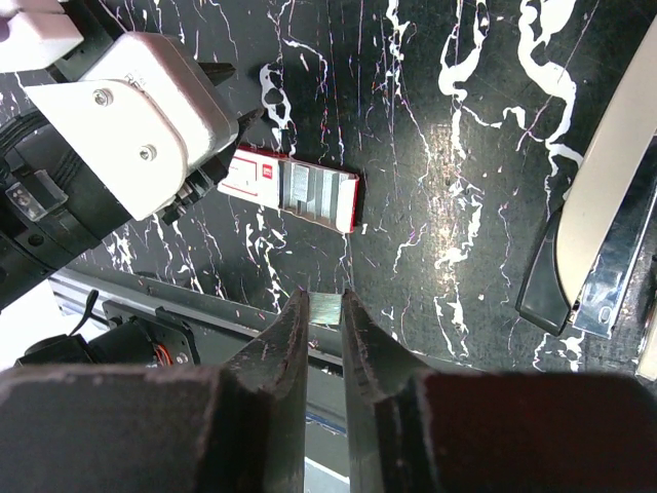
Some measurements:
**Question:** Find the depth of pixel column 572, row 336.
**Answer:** Estimated at 220 mm.

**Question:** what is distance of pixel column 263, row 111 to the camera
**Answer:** Approximately 283 mm.

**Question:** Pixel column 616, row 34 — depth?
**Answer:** Roughly 167 mm.

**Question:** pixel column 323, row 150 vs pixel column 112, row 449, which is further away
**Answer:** Pixel column 323, row 150, by depth.

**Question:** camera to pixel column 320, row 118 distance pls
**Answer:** It's roughly 264 mm from the lens.

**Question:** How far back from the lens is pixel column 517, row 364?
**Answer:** Close to 245 mm.

